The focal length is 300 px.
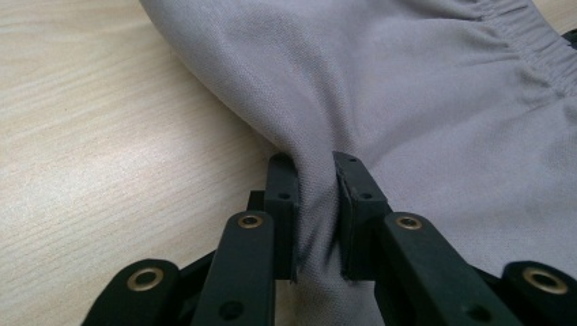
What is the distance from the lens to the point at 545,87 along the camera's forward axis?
17.0 centimetres

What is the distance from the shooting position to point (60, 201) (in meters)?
0.107

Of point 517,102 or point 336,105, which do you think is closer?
point 336,105

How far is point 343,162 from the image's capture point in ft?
0.318

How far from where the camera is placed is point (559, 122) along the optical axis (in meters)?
0.162

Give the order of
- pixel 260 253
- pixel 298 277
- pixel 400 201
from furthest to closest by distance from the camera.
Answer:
pixel 400 201, pixel 298 277, pixel 260 253

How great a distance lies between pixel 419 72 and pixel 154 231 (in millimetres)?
150

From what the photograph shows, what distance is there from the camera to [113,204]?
0.110 m

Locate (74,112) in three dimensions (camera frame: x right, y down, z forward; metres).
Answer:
(-0.090, -0.022, 0.123)

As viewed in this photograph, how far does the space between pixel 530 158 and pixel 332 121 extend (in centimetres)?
10.3

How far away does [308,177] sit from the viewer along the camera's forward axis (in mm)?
90

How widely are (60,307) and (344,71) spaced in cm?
13.7

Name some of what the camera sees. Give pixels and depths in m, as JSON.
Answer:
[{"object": "grey cloth", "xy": [408, 102], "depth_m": 0.137}]

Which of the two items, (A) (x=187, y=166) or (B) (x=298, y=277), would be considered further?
(A) (x=187, y=166)

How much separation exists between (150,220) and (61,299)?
35 mm

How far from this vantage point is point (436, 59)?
166 mm

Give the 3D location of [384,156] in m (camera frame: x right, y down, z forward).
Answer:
(0.040, -0.003, 0.122)

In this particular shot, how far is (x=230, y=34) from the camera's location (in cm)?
9.5
